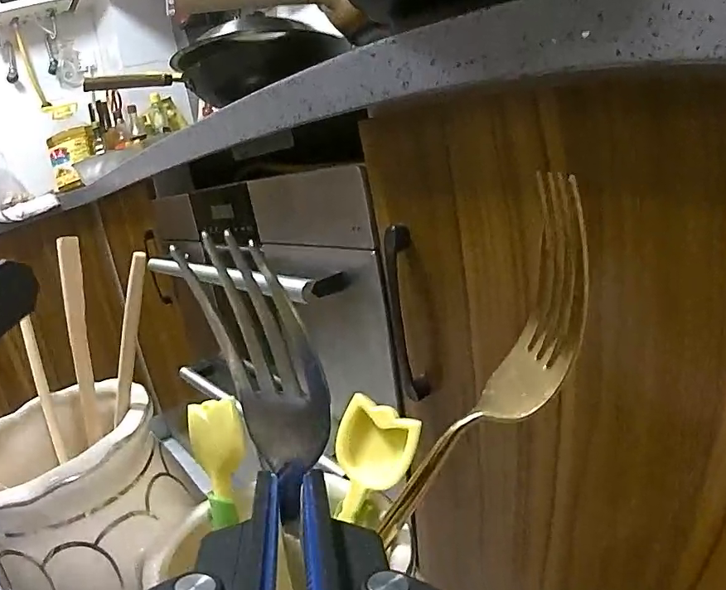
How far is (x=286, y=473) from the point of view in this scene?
0.377ft

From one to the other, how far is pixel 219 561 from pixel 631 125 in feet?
0.899

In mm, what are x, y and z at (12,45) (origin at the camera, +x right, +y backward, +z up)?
(-1196, -1364, 969)

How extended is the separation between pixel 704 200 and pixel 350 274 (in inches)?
12.62

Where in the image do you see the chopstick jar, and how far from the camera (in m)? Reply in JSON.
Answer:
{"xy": [68, 518], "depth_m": 0.120}

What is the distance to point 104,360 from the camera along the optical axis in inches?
49.63

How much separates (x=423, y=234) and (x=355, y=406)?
262 millimetres

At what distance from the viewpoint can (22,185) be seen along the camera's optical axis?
142.4 centimetres

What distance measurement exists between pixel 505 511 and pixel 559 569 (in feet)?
0.238

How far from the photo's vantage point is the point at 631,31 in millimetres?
196

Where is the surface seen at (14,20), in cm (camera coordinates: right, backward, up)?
(-117.6, -132.3, 105.6)

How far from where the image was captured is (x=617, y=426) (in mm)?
299

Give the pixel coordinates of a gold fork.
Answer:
[532, 352]

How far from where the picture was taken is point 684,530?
26.3cm

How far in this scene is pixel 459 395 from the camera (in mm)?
413

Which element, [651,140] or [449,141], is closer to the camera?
[651,140]

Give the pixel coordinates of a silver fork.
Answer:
(267, 352)

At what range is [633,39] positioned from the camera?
0.197 metres

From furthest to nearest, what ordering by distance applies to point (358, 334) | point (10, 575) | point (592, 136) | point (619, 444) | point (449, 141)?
1. point (358, 334)
2. point (449, 141)
3. point (619, 444)
4. point (592, 136)
5. point (10, 575)

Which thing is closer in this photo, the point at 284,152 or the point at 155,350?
the point at 284,152
